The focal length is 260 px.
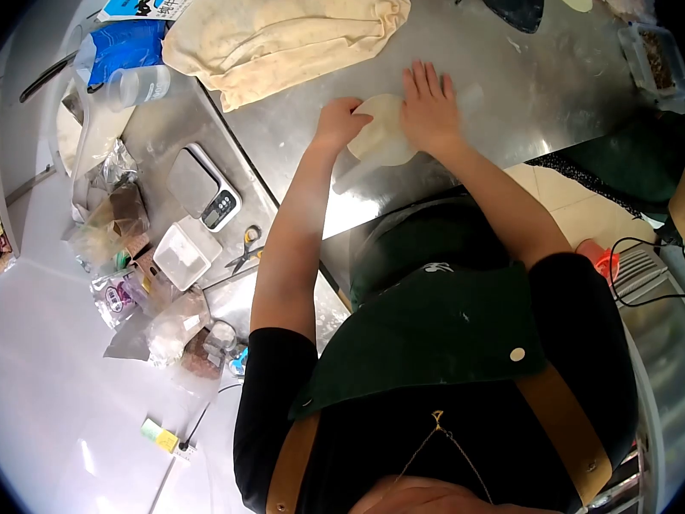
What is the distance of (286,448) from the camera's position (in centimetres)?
18.3

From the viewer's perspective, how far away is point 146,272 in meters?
0.673

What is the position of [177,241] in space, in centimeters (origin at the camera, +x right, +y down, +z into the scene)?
(-49.3, -4.9, 67.6)

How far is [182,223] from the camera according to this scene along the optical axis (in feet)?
1.810

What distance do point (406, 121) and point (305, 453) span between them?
45.0cm

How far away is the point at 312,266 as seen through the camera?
1.159ft

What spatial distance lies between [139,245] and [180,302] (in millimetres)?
238

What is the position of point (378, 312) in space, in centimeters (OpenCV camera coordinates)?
(3.6, 5.5, 25.8)

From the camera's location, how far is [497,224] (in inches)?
12.48

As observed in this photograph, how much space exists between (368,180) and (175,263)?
63.2 centimetres

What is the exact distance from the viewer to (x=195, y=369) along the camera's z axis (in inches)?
31.76

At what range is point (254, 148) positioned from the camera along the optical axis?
0.481 metres

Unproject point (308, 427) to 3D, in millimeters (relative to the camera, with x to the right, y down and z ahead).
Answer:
(-30, 149, 194)

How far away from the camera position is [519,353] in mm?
146

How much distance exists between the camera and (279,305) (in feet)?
0.984

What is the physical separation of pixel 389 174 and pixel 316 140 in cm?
16.1

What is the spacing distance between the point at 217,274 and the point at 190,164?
1.134 feet
